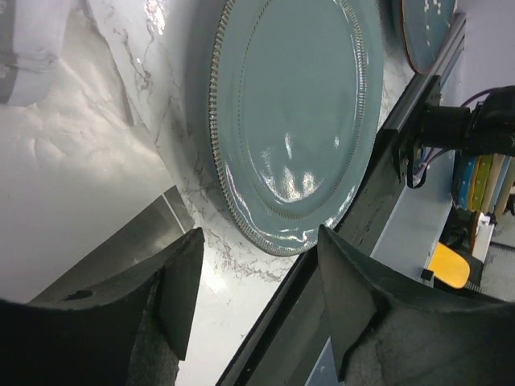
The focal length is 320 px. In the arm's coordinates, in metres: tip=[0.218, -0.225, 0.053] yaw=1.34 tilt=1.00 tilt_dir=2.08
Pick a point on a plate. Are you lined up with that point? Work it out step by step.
Plate: pixel (295, 75)
Where the gripper would land if it went straight down: (194, 211)
Gap right in the picture ≈ 0.096 m
Gap up in the picture ≈ 0.078 m
Picture right, in the arm's axes = (cos(yaw), sin(yaw)) = (cos(1.34), sin(1.34)) = (0.229, 0.973)
Picture up, in the arm's axes = (-sin(yaw), cos(yaw)) = (-0.973, 0.229)
Move = gap right · picture right + gap up · picture up = 0.096 · (0.229, 0.973) + 0.078 · (-0.973, 0.229) = (-0.054, 0.111) m
New position = tip + move = (0.218, -0.225) + (-0.054, 0.111) = (0.164, -0.114) m
Length of the move = √((-0.054)² + 0.111²) = 0.123 m
Lined up (within 0.02 m)? 0.123 ≥ 0.02, so no
